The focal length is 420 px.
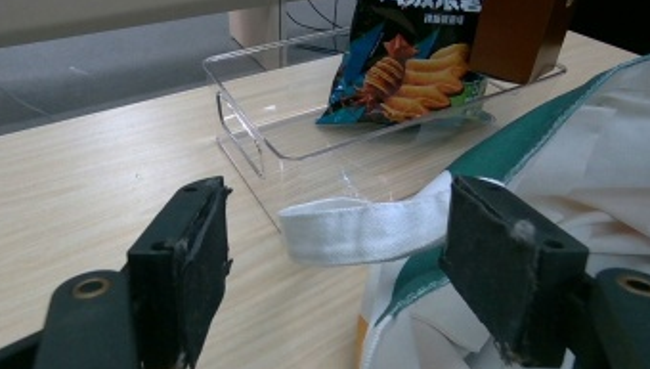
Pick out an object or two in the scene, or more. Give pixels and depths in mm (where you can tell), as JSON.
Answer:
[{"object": "white strap", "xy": [360, 230], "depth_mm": 169}, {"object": "clear tray", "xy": [283, 129]}]

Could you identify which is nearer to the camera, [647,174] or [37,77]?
[647,174]

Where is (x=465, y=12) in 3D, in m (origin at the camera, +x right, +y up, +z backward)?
(0.107, 0.132, -0.319)

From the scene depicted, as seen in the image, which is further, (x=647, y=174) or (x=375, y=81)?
(x=375, y=81)

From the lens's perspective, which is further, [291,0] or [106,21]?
[291,0]

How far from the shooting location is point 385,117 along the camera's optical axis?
1.217 feet

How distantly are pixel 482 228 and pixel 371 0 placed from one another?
270 mm

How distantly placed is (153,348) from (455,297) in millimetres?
194

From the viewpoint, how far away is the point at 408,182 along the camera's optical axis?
0.347 m

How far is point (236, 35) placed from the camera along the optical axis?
2103mm

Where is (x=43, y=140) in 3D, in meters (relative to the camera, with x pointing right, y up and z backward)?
(-0.259, 0.040, -0.366)

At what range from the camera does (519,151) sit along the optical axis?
0.579 ft

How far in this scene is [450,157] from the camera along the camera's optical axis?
375 mm

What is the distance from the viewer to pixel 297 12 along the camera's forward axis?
2216mm

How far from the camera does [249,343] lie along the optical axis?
0.771 feet

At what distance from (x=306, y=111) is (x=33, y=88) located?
1784 mm

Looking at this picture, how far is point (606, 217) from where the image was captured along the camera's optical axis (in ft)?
0.949

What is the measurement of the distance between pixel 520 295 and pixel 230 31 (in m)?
2.350
